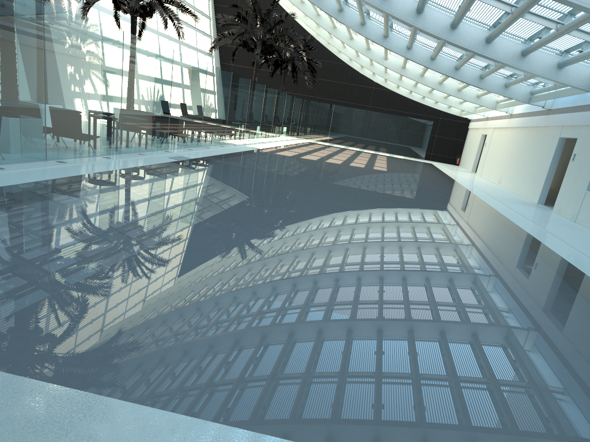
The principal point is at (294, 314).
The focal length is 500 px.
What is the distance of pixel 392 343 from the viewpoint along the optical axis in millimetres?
4093

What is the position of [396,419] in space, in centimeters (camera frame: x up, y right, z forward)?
(-63, 61, 302)

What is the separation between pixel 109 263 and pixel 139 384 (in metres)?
2.26

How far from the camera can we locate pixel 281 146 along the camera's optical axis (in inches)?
1007

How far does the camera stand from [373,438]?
9.14ft

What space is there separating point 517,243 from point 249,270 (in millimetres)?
6471

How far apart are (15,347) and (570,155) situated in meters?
30.7

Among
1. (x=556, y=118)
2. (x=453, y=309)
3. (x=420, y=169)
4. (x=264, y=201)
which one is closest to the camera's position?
(x=453, y=309)

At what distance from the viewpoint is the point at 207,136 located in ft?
58.3

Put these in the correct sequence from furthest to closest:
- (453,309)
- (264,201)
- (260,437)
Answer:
(264,201) > (453,309) > (260,437)

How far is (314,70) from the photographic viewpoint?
34885 mm

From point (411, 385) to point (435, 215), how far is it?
867 cm

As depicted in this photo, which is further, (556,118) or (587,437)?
(556,118)

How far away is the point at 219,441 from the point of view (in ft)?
8.31

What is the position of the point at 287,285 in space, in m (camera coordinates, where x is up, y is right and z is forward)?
(0.29, -0.07, 5.03)

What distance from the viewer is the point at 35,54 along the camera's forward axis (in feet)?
28.3

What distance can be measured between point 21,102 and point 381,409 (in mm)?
8589

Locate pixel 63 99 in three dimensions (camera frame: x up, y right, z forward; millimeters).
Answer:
(4107, -4423, 9605)

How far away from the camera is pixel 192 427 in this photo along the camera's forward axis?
261 centimetres

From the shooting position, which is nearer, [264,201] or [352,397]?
[352,397]

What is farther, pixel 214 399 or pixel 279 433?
pixel 214 399

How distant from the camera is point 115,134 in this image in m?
11.7

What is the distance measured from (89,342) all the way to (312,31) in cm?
3762
